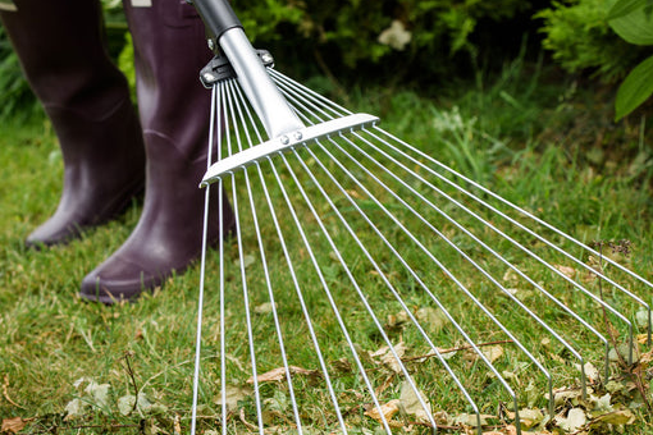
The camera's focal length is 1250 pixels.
the rubber boot seen at column 165, row 142 depth value = 144 cm
the brown leaf seen at column 282, row 374 vs the point at column 430, row 99 nearer camera = the brown leaf seen at column 282, row 374
the rake head bracket seen at column 287, row 143 distance to camera = 113 cm
the point at column 10, row 220 camera range = 168 cm
Euclidean distance the rake head bracket seen at column 287, row 143 to the brown leaf seen at column 282, row 374 = 23 cm
sensor-to-point at column 432, row 388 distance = 118 cm
range to the point at column 105, row 279 = 142 cm
Euclidean distance the point at column 10, row 220 to the rubber boot seen at column 165, row 142 = 36 cm
